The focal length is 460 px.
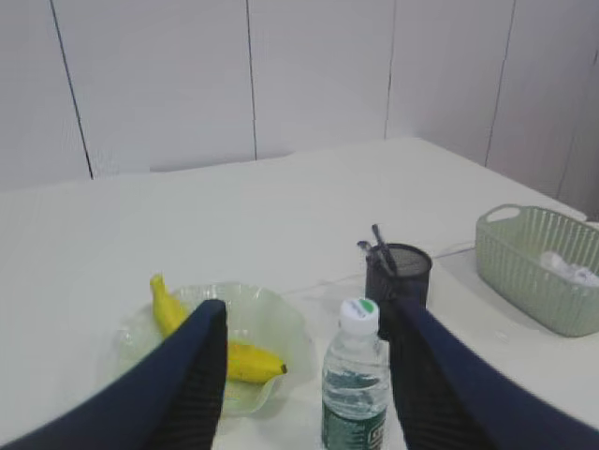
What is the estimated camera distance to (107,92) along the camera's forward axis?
3.341ft

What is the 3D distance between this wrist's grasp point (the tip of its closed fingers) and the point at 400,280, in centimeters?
45.1

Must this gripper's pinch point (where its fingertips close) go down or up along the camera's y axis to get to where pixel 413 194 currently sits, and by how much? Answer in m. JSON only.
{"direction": "up", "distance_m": 0.066}

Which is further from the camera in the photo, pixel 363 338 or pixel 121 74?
pixel 121 74

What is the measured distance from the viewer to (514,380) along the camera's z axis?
54.0cm

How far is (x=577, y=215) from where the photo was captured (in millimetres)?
918

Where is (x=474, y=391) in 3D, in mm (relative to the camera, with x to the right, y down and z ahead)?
(28, 30, 76)

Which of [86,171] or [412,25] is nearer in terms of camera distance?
[86,171]

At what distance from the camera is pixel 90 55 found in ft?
3.205

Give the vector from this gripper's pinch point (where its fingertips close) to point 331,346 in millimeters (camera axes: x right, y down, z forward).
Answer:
(24, 85, 275)

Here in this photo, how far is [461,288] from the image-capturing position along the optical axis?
704 millimetres

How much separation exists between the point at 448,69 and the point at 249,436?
1173 mm

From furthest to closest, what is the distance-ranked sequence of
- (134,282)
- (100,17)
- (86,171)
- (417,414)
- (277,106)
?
(277,106), (86,171), (100,17), (134,282), (417,414)

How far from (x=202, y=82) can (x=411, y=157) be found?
565 mm

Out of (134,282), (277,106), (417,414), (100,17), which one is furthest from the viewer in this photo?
(277,106)

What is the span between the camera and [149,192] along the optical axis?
1016 mm

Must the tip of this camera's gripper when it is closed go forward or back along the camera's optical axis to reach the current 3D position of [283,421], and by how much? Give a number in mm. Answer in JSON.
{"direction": "forward", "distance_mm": 366}

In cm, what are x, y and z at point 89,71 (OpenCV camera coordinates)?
(-45.0, -29.5, 98.9)

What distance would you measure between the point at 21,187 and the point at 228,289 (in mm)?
693

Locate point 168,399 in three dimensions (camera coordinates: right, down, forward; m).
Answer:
(-0.021, 0.031, 0.075)

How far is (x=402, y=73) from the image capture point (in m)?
1.283

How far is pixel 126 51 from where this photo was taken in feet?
3.277

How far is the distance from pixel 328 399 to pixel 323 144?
95.2cm

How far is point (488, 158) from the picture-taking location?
1548 millimetres

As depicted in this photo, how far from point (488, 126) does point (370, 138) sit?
0.432m

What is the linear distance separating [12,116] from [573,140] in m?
1.729

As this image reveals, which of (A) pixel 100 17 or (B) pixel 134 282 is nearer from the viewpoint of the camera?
(B) pixel 134 282
